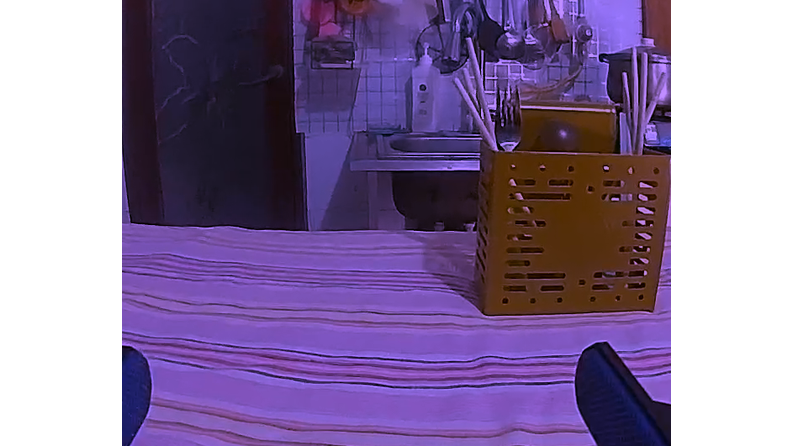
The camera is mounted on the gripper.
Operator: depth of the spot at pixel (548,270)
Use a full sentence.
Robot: Along the camera's viewing axis, the spot at pixel (548,270) is 39 cm out.
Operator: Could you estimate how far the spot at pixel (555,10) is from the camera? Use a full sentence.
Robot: The spot at pixel (555,10) is at a depth of 153 cm.
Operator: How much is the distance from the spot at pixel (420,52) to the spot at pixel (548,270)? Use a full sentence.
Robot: The direct distance between the spot at pixel (420,52) and the spot at pixel (548,270) works out to 131 cm.
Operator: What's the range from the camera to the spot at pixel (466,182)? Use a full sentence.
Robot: Relative to the camera, the spot at pixel (466,182) sits at a depth of 121 cm.
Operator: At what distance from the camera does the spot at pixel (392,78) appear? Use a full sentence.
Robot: The range from the camera to the spot at pixel (392,78) is 161 cm.
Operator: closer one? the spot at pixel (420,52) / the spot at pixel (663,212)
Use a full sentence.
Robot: Depth-wise, of the spot at pixel (420,52) and the spot at pixel (663,212), the nearer is the spot at pixel (663,212).
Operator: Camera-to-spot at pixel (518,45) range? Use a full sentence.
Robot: Measured from the camera, the spot at pixel (518,45) is 149 cm away.
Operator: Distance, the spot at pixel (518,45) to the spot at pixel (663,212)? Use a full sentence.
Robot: The real-world distance between the spot at pixel (518,45) and the spot at pixel (663,212) is approximately 124 cm.
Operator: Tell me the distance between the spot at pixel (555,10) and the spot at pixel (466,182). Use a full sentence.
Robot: The 3D distance between the spot at pixel (555,10) and the spot at pixel (466,182) comes to 76 cm.
